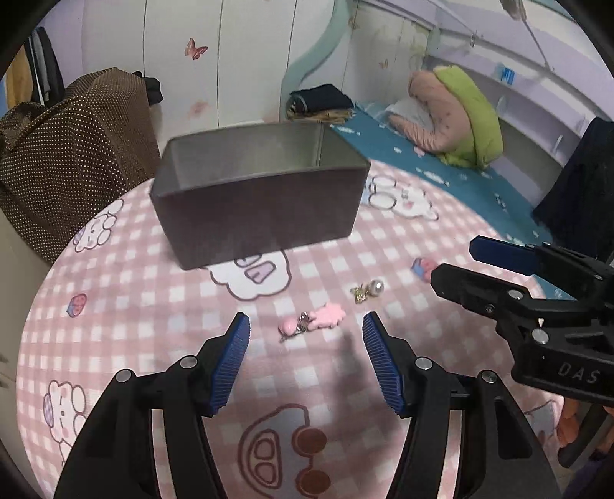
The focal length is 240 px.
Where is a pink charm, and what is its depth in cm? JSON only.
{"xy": [327, 316], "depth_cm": 14.4}
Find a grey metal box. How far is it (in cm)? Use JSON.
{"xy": [233, 193], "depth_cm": 12.9}
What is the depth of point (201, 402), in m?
0.059
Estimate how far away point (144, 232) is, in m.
0.182
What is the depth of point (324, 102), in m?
1.084
